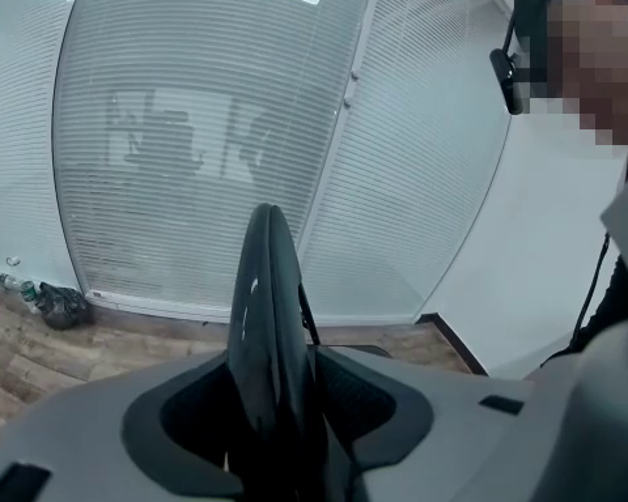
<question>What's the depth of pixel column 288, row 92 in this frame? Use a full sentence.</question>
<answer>The distance between the lens and pixel column 288, row 92 is 558mm.</answer>
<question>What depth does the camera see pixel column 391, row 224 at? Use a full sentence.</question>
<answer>The depth at pixel column 391, row 224 is 962mm.</answer>
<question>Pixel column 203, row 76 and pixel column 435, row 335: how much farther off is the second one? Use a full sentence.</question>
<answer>The depth of pixel column 435, row 335 exceeds that of pixel column 203, row 76 by 1044mm.</answer>
